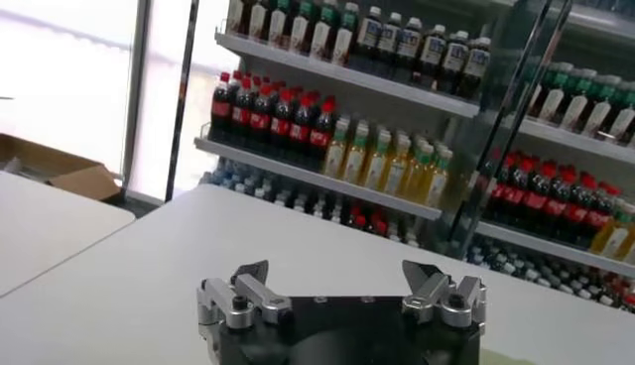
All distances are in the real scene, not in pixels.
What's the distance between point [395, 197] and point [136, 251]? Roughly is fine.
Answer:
about 0.87 meters
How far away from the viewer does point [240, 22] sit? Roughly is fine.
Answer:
about 1.07 meters
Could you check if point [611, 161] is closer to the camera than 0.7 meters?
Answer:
no
